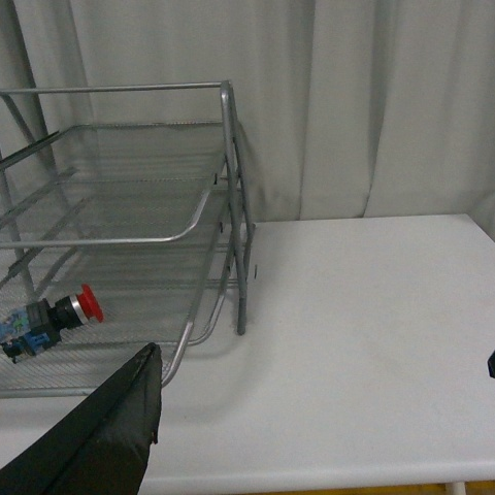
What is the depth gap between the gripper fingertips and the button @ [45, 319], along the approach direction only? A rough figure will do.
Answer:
195 millimetres.
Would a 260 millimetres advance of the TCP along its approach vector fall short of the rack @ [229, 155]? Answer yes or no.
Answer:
Yes.
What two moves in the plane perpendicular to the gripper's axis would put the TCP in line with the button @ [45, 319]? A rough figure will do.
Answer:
208 millimetres left / 153 millimetres down.
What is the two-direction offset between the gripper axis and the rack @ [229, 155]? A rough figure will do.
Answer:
70 millimetres left / 75 millimetres down.
